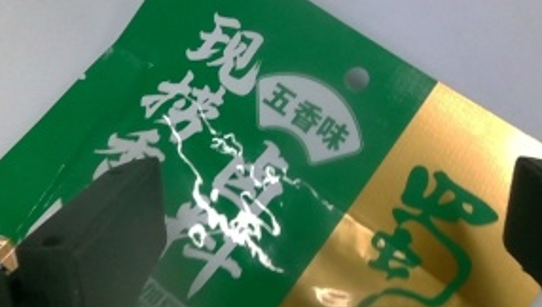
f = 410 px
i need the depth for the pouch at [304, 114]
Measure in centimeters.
Around 13.7 cm.
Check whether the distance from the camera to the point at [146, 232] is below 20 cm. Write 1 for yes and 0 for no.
1
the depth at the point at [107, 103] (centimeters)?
It's 14.6 cm away.
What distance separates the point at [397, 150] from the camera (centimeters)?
About 12.9 cm.
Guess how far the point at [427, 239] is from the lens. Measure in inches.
I'd say 4.9 in.
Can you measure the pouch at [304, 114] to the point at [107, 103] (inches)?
Just about 2.7 in.
